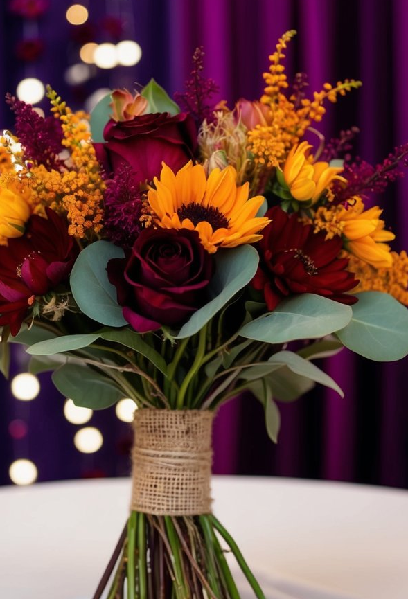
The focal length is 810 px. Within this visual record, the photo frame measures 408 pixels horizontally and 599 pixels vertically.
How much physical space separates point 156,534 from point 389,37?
1719 mm

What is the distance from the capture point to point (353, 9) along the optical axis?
7.07 feet

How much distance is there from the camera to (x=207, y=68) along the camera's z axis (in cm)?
206

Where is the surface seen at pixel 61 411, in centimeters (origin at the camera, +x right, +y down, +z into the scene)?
(-40, 31, 226)

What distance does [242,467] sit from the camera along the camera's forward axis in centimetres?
221

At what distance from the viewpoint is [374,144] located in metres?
2.09

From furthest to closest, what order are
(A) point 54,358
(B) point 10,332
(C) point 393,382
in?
(C) point 393,382
(A) point 54,358
(B) point 10,332

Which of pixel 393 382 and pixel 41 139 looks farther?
pixel 393 382

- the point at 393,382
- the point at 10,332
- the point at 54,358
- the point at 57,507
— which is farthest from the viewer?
the point at 393,382

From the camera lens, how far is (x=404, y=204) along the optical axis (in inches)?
79.8

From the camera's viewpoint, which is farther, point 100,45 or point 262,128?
point 100,45

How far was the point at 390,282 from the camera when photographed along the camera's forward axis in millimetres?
792

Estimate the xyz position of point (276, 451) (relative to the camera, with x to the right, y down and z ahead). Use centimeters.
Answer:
(19, 41, 218)

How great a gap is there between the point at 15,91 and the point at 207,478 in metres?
1.76

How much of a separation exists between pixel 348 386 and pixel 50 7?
130 cm

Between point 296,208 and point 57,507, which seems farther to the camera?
point 57,507

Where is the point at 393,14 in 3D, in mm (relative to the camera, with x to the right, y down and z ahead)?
(479, -723, 2066)

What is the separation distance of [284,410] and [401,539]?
3.63 feet

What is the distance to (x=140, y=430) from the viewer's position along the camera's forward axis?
2.46 ft

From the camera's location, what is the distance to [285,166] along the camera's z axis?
2.27ft

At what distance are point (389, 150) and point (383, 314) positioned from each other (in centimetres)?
153

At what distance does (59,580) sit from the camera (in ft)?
2.90

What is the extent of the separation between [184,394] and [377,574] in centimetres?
35
